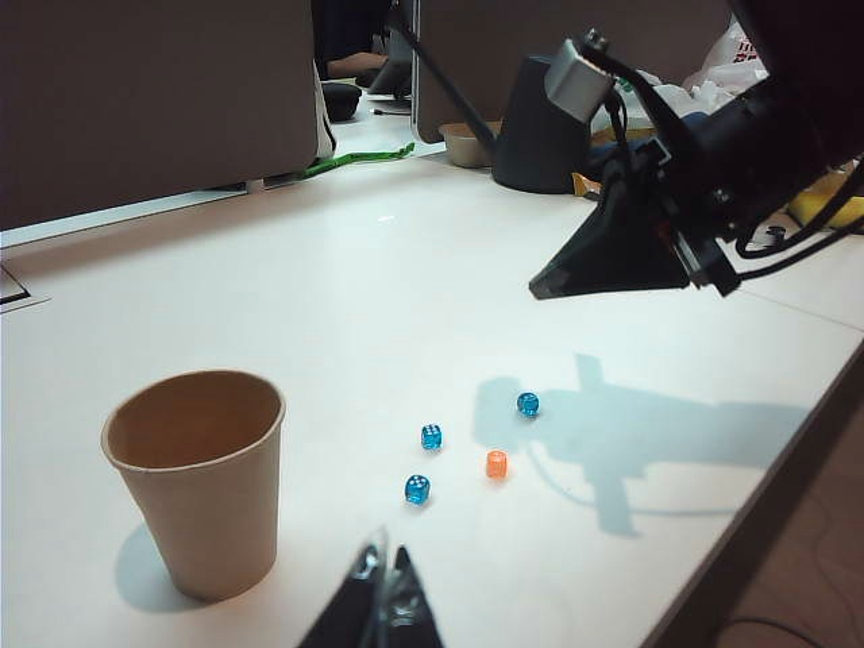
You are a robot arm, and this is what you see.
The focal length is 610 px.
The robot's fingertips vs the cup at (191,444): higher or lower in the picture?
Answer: Lower
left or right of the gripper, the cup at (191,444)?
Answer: Left
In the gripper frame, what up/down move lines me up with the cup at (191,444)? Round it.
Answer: Down by 12 cm
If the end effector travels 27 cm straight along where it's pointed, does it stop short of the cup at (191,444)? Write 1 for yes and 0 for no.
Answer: 0
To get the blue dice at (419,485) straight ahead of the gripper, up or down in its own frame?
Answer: Down
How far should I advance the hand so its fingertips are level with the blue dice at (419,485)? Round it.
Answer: 20 cm
